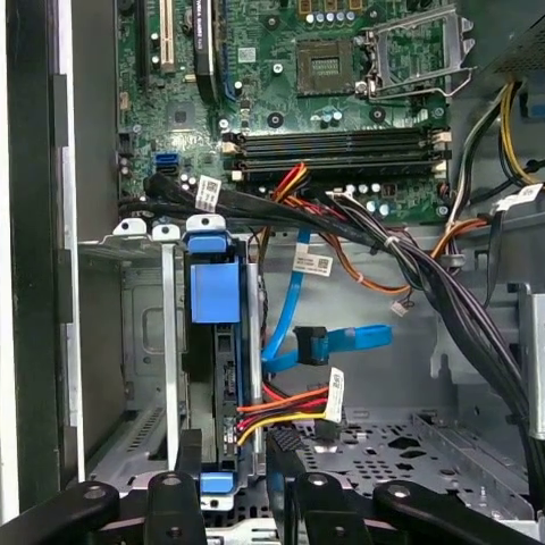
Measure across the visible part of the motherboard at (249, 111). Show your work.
Actual span ≈ 24.2 cm
Opposite edges: (119, 111), (446, 111)
Apparent span = 446 - 119 = 327 px
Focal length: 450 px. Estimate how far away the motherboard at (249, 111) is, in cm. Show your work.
Depth = focal length * actual span / apparent span = 450 * 24.2 / 327 = 33.3 cm
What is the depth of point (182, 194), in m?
0.276
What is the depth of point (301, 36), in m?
0.336
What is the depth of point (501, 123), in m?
0.304
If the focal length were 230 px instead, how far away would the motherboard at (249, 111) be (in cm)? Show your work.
Depth = focal length * actual span / apparent span = 230 * 24.2 / 327 = 17.0 cm
